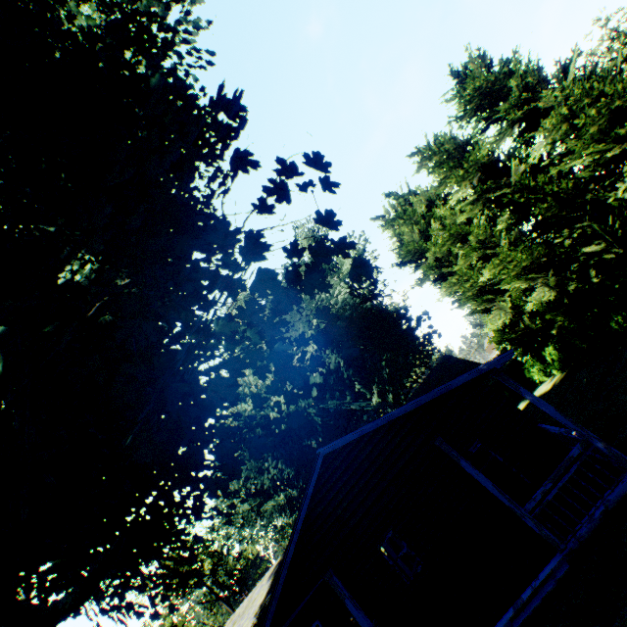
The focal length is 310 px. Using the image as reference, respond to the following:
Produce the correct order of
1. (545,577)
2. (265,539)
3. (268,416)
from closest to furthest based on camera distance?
(545,577) < (268,416) < (265,539)

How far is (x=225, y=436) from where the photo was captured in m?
4.82

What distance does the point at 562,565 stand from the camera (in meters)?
7.08

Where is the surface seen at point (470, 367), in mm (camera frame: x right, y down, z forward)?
(6916, 2392, 13789)

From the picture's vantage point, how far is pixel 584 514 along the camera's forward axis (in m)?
7.71

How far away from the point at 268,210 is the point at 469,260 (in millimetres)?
20069

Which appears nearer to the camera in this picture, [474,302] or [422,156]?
[422,156]

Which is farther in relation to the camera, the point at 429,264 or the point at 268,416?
the point at 429,264

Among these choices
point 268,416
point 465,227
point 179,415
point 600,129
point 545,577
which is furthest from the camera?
point 268,416

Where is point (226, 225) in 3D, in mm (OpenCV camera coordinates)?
(-1291, -1306, 4668)

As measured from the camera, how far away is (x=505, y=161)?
15.5 metres

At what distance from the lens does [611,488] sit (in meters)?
7.26

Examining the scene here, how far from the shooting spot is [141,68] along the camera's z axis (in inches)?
275

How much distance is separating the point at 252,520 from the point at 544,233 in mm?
30220

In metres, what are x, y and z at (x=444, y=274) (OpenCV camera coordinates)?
(11.04, -3.27, 26.47)

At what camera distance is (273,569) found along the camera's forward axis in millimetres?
18562

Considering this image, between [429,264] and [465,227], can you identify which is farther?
[429,264]

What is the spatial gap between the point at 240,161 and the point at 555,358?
2313cm

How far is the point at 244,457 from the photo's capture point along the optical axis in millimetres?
25781

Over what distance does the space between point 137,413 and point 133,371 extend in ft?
11.5

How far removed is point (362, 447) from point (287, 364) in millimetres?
5711

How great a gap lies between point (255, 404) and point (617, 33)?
79996mm

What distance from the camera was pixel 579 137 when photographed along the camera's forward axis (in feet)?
36.6
